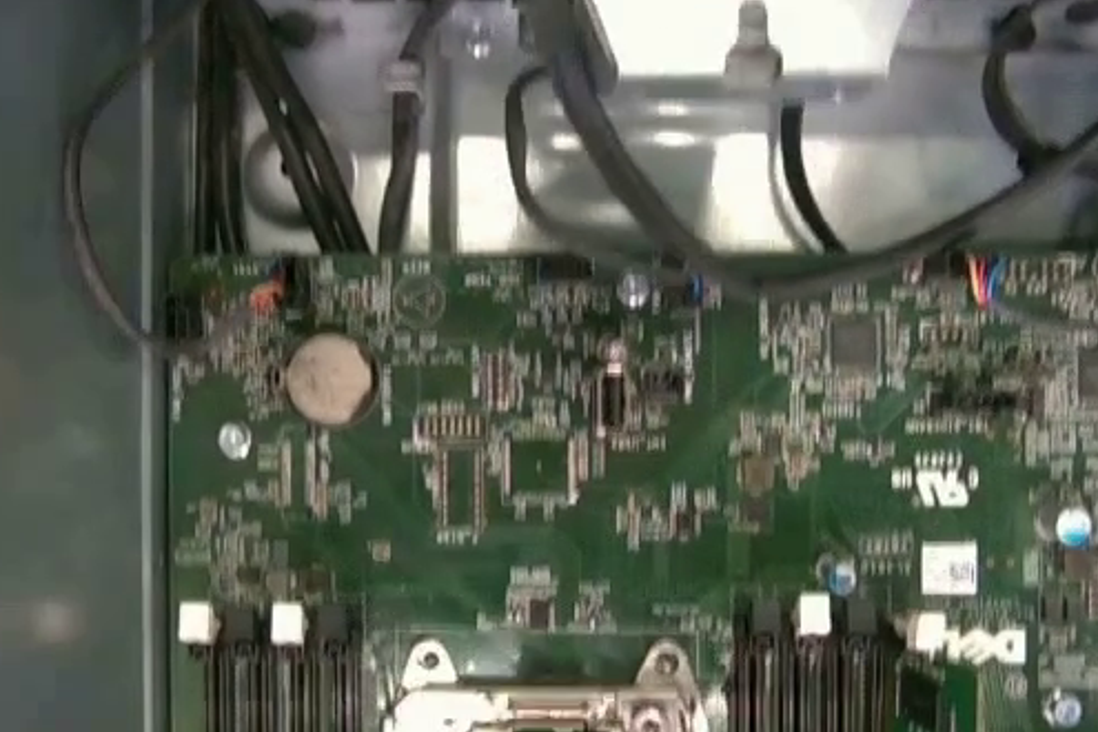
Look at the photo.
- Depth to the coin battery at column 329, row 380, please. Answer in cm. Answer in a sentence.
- The coin battery at column 329, row 380 sits 20.3cm from the camera.
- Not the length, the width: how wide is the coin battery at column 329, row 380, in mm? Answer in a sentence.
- The physical width of the coin battery at column 329, row 380 comes out to 22mm.
